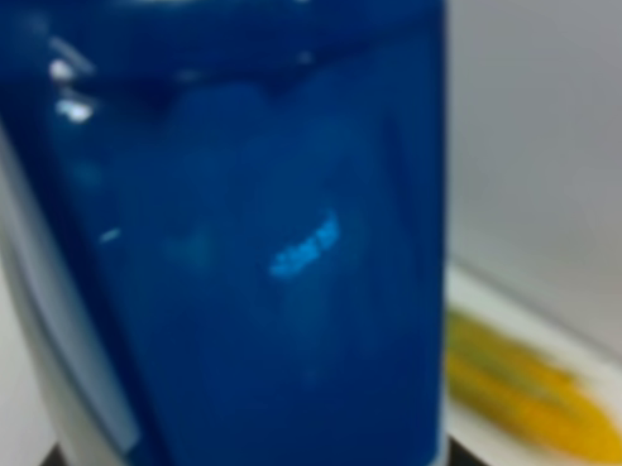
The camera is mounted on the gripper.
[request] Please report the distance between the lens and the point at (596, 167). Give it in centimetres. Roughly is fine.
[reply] 35 centimetres from the camera.
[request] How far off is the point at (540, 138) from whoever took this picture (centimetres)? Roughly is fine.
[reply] Looks like 36 centimetres.
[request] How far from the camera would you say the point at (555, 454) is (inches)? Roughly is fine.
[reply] Somewhere near 15 inches.
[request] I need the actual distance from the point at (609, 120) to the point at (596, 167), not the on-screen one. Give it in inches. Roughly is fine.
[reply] 1 inch
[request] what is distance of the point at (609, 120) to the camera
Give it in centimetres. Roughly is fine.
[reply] 33 centimetres, roughly.
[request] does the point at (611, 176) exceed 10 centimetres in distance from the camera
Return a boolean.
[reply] True
